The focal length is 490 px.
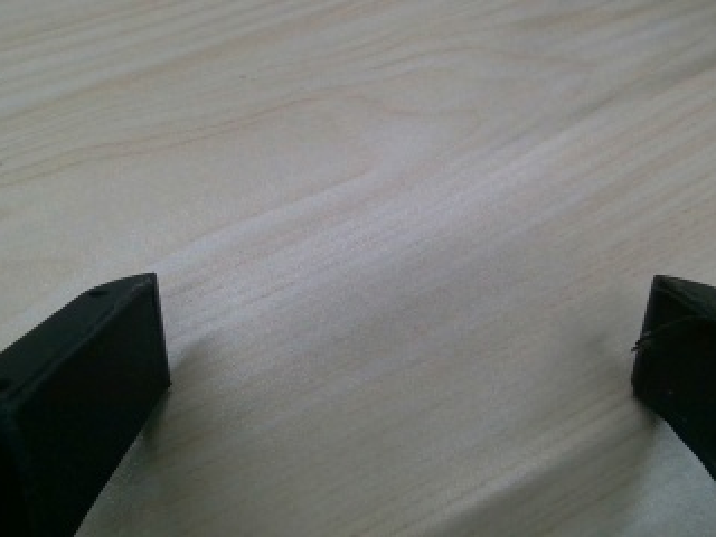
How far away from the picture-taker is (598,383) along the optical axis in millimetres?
102

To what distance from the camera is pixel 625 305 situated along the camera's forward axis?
0.357 feet

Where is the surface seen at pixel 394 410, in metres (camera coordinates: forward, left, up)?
(0.100, -0.008, -0.029)

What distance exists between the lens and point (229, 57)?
0.142m

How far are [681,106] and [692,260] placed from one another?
0.159 ft

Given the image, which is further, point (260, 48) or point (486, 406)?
point (260, 48)

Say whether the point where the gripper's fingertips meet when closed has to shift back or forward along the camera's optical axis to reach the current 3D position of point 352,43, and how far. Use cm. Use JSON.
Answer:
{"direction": "forward", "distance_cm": 3.0}

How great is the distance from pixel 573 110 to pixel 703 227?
0.044m

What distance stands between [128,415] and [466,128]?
10.4 centimetres

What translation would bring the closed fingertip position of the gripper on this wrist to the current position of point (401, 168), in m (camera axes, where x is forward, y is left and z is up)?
(0.011, -0.002, 0.033)

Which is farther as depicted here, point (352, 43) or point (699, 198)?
point (352, 43)

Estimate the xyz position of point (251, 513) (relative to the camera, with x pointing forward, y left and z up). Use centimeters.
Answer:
(9.2, 2.0, -4.7)

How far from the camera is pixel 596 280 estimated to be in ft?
0.365

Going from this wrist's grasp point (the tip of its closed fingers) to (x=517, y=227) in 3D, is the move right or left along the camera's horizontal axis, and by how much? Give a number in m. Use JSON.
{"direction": "right", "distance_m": 0.029}

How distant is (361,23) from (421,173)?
58 mm

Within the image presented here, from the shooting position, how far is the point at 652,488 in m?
0.094

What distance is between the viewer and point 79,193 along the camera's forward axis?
4.78 inches

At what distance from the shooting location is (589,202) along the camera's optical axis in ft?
0.394

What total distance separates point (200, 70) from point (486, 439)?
0.123 m

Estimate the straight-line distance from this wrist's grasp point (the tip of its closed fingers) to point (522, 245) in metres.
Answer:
0.033

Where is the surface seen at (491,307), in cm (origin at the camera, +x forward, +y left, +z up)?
(10.9, -3.0, -0.9)

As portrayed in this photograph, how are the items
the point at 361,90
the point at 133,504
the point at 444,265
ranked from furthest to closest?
the point at 361,90, the point at 444,265, the point at 133,504

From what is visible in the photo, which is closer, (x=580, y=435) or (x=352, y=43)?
(x=580, y=435)

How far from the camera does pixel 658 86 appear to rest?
0.136 m

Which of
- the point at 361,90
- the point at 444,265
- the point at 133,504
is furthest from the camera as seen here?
the point at 361,90

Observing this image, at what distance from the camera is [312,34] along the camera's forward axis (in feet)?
0.477

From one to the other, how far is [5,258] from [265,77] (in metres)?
0.081
